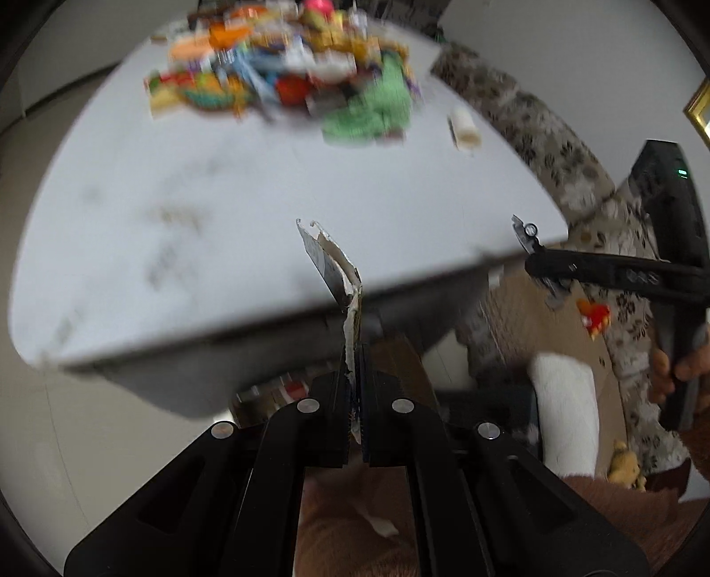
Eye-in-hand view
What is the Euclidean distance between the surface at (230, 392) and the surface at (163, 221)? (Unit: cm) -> Around 38.7 cm.
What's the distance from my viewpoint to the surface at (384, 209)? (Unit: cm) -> Somewhere near 23.1 cm.
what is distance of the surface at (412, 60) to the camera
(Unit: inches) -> The surface at (412, 60) sits about 18.2 in away.
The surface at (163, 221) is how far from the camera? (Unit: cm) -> About 15.7 cm from the camera.
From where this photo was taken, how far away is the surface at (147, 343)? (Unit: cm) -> Around 12.5 cm.
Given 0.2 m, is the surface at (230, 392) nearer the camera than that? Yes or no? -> no
